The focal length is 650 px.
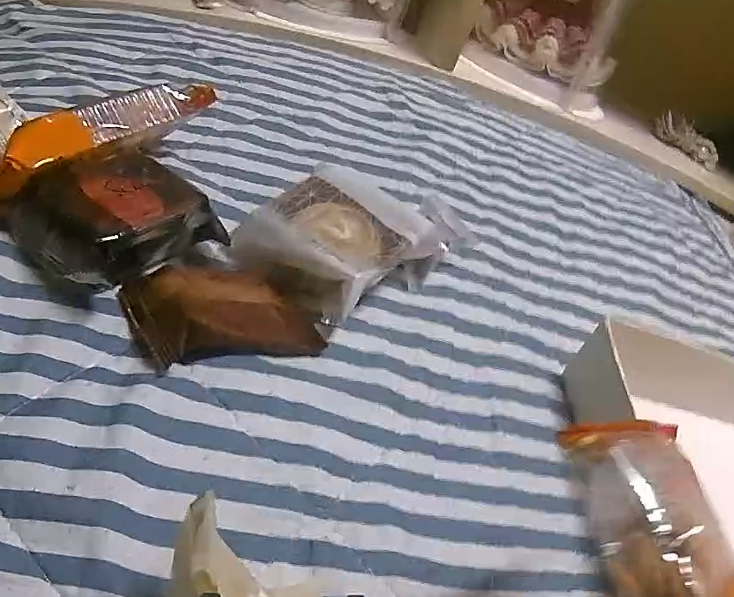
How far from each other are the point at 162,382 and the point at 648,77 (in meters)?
0.90

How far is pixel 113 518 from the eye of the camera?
20.2 cm

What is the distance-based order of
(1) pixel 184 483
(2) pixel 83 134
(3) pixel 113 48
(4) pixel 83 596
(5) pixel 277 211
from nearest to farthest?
(4) pixel 83 596 → (1) pixel 184 483 → (2) pixel 83 134 → (5) pixel 277 211 → (3) pixel 113 48

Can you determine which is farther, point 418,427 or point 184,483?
point 418,427

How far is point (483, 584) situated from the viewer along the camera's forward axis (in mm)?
252

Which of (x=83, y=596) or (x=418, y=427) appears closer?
(x=83, y=596)

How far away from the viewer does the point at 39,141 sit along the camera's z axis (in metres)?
0.27

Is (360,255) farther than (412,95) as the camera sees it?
No

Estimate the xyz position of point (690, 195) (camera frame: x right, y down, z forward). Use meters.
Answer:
(0.383, -0.142, 0.706)

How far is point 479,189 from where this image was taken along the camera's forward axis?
1.580 feet

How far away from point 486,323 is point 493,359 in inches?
1.06

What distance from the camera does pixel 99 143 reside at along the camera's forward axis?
0.30 metres

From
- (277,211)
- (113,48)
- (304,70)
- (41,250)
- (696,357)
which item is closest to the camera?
(41,250)

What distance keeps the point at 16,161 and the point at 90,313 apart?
0.266ft

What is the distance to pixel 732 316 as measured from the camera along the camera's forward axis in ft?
1.73

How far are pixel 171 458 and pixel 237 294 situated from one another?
0.09 metres

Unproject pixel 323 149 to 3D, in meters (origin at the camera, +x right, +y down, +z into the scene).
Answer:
(-0.027, -0.102, 0.435)

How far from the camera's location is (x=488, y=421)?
1.057ft

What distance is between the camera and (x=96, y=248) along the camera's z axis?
0.26 metres

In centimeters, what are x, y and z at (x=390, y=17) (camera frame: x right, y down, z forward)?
(3.0, -28.9, 62.2)

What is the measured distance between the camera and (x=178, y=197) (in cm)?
29.7

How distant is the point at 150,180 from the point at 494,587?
0.24 metres

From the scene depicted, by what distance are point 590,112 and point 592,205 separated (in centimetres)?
22.0
